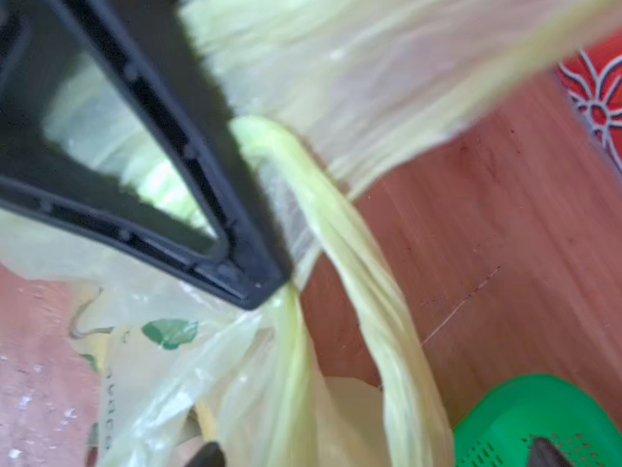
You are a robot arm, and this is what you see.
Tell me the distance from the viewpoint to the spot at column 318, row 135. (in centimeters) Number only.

8.5

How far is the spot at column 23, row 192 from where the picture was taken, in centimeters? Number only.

9.7

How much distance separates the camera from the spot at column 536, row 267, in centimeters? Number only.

39.4

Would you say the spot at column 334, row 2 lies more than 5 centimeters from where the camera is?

Yes

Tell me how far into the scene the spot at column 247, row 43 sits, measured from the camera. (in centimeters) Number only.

8.0

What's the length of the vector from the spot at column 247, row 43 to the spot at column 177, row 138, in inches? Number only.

0.8

